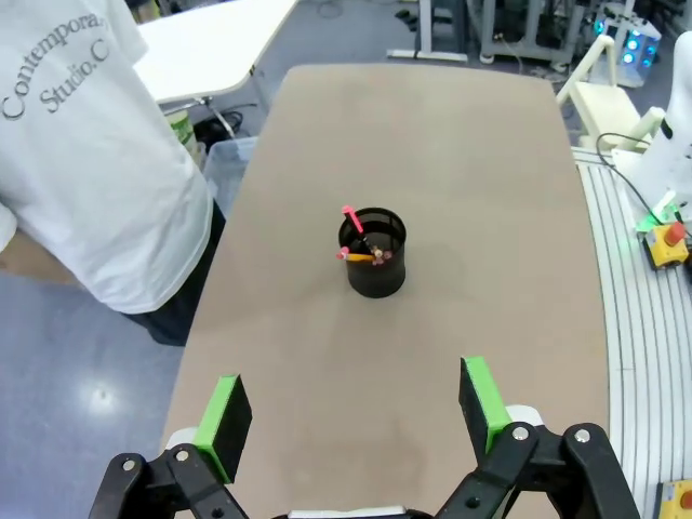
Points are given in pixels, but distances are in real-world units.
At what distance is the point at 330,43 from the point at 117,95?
8.282 feet

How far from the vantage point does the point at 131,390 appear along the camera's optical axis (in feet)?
4.867

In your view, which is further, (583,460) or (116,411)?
(116,411)

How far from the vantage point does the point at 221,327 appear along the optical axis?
1.800ft

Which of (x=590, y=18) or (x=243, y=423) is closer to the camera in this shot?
(x=243, y=423)

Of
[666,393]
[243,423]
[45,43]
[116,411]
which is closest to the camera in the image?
[243,423]

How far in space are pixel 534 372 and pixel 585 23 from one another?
2569 mm

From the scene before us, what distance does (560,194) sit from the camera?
593 millimetres

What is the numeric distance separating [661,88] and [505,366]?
2.973 m

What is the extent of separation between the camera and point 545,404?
44.5cm

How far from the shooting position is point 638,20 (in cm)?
167.9

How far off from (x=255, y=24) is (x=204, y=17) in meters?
0.274

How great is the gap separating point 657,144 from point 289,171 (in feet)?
2.454

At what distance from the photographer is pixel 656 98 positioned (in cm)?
196.0

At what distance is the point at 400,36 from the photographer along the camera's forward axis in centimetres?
254.1

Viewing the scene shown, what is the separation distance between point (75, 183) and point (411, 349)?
522mm

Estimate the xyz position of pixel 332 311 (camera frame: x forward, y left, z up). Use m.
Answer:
(0.542, 0.024, -0.063)

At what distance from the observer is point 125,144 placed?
1.659ft

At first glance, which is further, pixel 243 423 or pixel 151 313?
pixel 151 313

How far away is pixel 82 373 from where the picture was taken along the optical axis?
1.541 m

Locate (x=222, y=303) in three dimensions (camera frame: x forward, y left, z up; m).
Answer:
(0.567, 0.191, -0.055)

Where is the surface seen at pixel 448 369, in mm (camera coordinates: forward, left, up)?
(485, -127, -133)

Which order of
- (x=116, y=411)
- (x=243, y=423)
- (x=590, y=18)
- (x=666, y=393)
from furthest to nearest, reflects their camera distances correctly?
(x=590, y=18) > (x=116, y=411) > (x=666, y=393) > (x=243, y=423)
